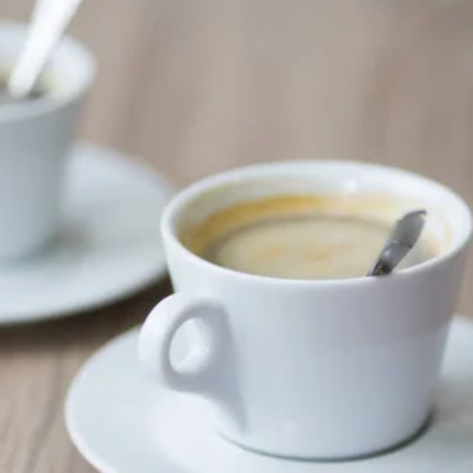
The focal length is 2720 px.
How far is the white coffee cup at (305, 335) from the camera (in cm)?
76.8
